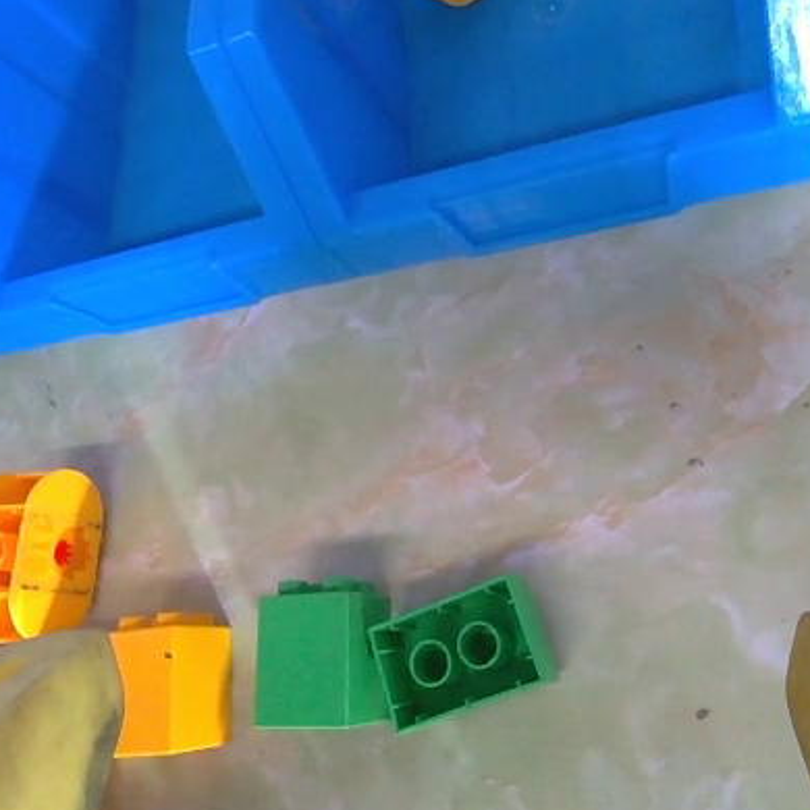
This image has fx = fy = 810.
Relative to my fingers, the blue tray at (628,77) is on my right.
On the wrist cam picture, the green brick at (318,684) is away from where the fingers aim, vertically, by 119 mm down.
I need to move sideways to line up with the green brick at (318,684), and the move is 37 mm to the left.
Relative to where the jaws point in the wrist view, the blue tray at (628,77) is 36 mm up.
In camera coordinates, the blue tray at (628,77) has a depth of 301 mm.
